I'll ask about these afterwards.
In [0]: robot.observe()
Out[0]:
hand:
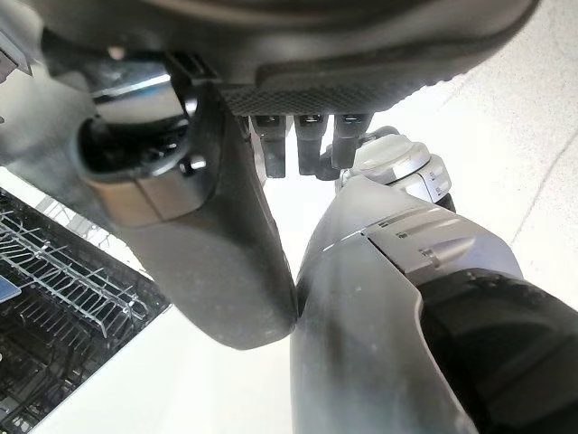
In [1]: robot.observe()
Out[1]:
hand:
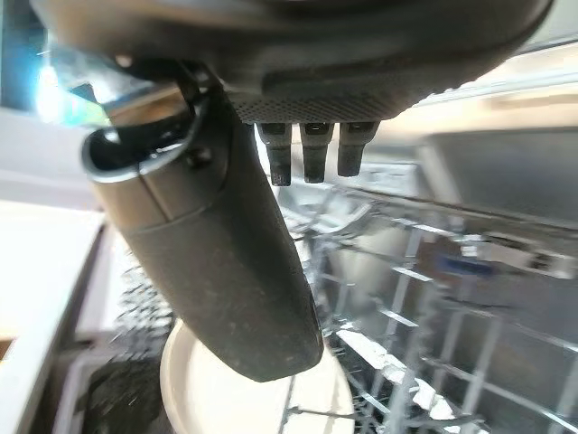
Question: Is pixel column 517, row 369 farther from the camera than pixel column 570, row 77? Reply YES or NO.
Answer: YES.

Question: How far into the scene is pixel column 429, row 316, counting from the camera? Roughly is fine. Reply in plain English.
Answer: About 25 cm from the camera.

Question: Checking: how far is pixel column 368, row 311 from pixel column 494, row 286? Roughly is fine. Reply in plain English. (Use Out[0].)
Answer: About 3 cm, straight-line.

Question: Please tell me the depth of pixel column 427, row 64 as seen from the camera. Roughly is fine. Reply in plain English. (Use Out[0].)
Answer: Around 6 cm.

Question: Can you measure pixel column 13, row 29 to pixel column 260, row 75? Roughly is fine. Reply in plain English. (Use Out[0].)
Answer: About 29 cm.

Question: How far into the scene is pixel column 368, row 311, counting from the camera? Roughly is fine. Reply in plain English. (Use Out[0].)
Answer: Close to 7 cm.

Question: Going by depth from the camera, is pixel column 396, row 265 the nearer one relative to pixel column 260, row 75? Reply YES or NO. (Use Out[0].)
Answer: NO.

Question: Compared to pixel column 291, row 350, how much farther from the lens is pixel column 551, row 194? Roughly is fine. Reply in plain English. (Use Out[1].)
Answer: by 10 cm

